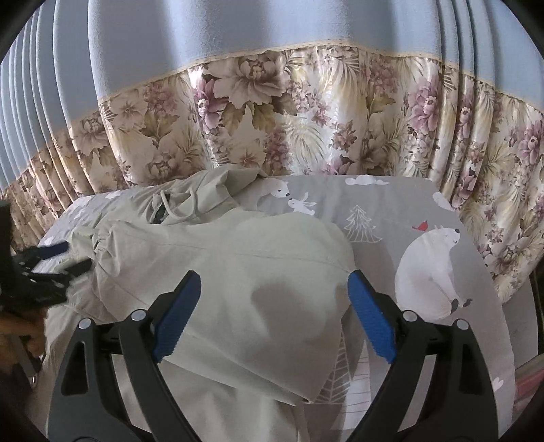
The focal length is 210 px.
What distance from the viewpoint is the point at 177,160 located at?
1.667 feet

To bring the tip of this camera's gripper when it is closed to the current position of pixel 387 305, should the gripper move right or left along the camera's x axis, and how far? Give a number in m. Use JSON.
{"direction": "right", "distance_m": 0.050}

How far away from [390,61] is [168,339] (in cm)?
54.3

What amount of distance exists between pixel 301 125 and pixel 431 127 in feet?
0.912

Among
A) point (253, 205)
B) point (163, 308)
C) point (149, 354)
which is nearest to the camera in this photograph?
point (149, 354)

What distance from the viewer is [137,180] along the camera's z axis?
1.474 feet

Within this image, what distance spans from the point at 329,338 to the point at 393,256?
0.436ft

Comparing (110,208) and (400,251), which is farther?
(110,208)

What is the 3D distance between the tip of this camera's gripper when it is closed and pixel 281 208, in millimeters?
180

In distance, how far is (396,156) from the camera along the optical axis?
16.33 inches

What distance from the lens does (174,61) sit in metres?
0.329

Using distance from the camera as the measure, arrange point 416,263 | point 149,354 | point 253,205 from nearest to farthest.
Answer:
point 149,354 < point 416,263 < point 253,205

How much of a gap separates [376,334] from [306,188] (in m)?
0.284

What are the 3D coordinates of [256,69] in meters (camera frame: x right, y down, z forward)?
(-0.033, -0.313, 0.360)

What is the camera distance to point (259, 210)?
30.5 centimetres

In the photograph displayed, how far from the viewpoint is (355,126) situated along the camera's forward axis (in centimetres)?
35.0

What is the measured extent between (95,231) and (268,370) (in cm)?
38.5

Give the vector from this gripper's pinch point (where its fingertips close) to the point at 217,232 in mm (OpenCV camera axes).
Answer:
(-61, -21, 99)

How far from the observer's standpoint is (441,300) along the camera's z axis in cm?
15.3

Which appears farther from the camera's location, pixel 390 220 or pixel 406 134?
pixel 406 134

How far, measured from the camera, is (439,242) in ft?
0.688

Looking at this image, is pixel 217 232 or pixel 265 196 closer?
pixel 217 232

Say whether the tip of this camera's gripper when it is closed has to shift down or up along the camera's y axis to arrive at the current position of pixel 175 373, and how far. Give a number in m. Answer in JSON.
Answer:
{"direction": "down", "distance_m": 0.101}

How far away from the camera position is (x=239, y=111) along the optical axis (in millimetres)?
393

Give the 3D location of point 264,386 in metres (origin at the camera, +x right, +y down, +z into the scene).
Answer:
(-0.005, 0.113, 0.107)

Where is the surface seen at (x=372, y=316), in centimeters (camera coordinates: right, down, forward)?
(4.5, 4.4, 7.9)

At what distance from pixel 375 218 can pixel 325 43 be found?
0.305 meters
